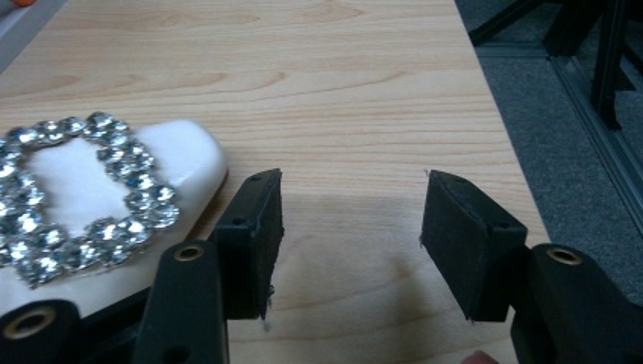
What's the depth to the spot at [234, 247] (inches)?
~2.7 in
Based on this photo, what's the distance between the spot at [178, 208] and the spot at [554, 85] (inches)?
~43.7 in
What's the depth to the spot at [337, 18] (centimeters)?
~21.1 cm
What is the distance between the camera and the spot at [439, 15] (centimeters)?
~21.0 cm
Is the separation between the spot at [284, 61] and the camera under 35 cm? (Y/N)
Y
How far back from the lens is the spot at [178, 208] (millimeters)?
~97 mm
